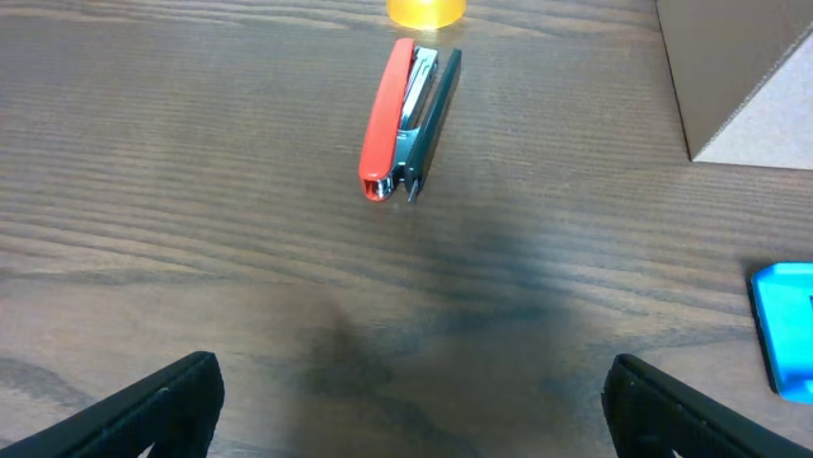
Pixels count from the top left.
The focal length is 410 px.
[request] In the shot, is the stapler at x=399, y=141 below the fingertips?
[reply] No
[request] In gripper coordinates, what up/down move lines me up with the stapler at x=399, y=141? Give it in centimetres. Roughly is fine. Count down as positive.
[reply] -2
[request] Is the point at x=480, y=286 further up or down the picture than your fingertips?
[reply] Up
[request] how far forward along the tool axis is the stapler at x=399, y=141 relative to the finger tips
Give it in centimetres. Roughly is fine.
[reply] 13
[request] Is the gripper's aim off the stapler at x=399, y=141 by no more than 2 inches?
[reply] Yes
